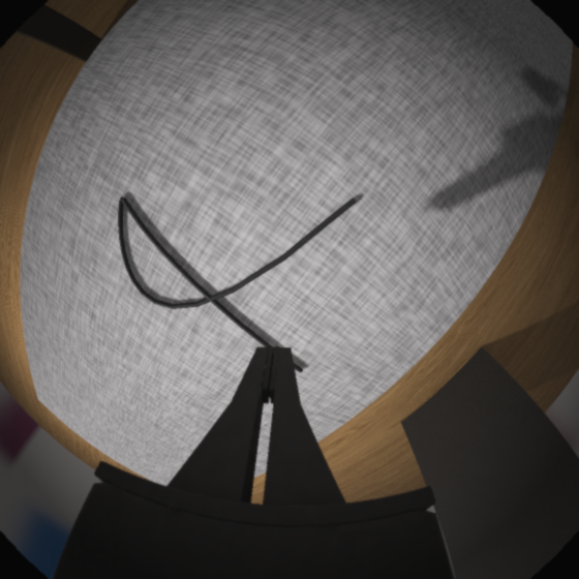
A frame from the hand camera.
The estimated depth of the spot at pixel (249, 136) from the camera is 14.5 cm.
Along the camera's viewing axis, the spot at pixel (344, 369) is 22.0 cm out.
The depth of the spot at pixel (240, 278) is 18.5 cm.
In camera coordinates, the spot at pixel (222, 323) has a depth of 20.0 cm.
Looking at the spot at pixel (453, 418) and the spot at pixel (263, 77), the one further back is the spot at pixel (453, 418).
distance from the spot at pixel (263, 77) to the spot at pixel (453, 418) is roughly 147.1 cm
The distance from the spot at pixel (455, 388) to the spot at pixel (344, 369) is 128.7 cm.
